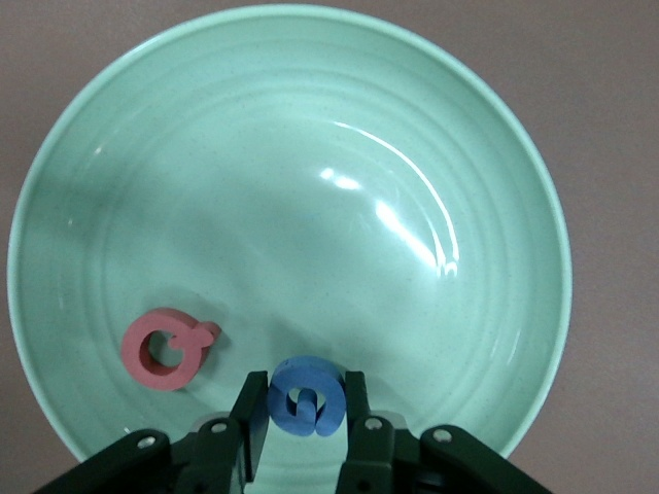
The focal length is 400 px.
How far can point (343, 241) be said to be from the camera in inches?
6.20

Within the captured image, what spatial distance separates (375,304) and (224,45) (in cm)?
11.0

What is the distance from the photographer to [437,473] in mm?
102

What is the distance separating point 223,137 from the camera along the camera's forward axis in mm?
151

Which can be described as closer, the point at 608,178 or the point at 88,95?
the point at 88,95

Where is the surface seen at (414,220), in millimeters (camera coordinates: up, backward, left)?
(11, -156, -32)

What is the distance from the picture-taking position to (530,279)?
0.487 feet

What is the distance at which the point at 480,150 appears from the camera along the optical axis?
145mm

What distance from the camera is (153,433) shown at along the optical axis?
11.1 centimetres

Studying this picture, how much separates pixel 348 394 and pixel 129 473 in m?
0.069

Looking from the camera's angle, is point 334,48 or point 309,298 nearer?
point 334,48

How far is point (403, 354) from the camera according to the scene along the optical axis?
16.4 centimetres

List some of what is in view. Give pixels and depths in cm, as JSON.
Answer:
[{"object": "blue letter", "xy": [305, 396], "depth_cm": 14.4}, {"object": "mint green plate", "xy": [309, 186], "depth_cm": 15.5}, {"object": "pink letter", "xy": [164, 350], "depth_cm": 16.2}]

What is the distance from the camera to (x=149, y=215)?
0.506ft

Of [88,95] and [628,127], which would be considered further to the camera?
[628,127]

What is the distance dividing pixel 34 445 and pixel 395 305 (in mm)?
167

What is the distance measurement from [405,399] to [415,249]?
0.207ft

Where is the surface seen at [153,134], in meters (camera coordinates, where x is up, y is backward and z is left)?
(0.042, -0.147, 0.066)
